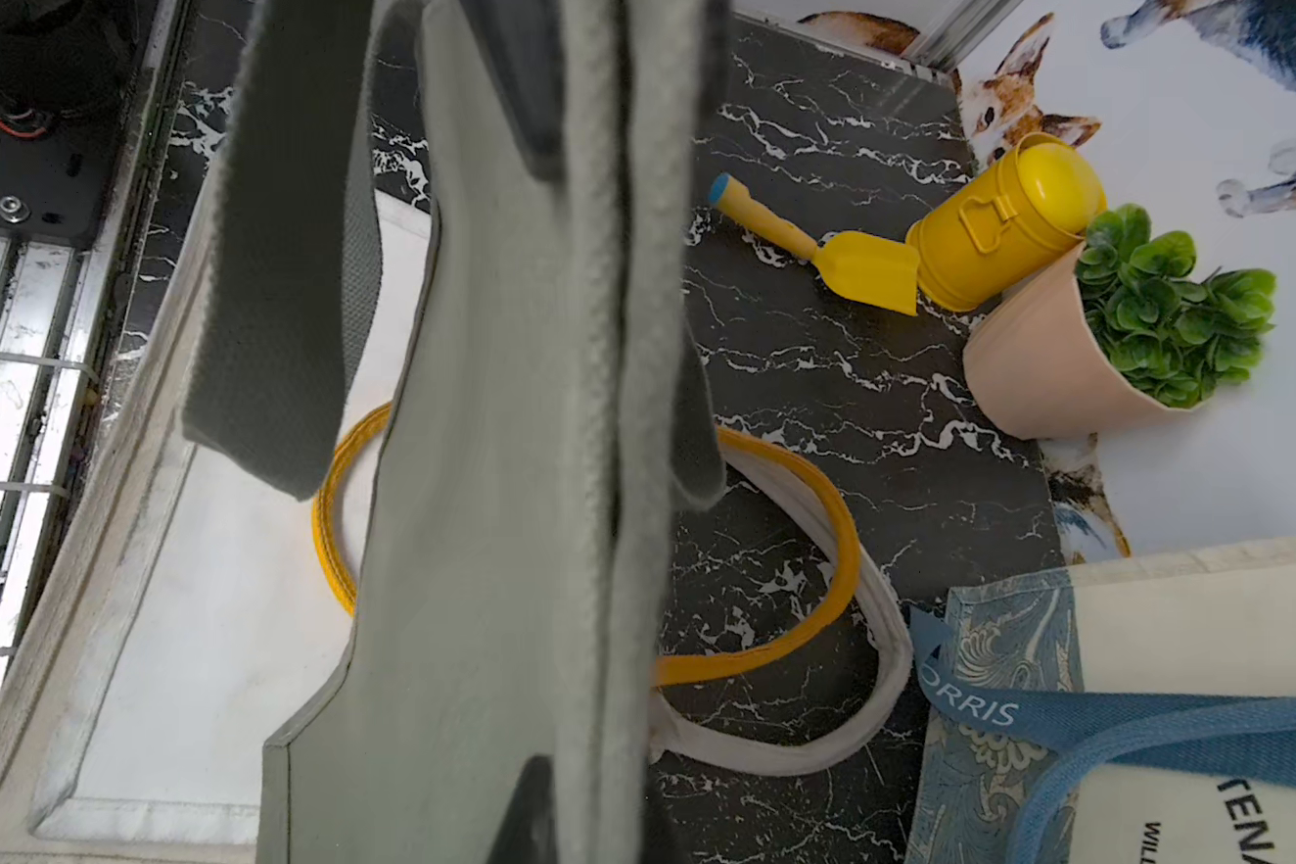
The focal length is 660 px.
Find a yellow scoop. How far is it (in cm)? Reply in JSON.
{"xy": [867, 266], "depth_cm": 55.2}
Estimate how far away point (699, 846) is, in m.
0.38
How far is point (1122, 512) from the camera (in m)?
0.53
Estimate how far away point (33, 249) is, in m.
0.37
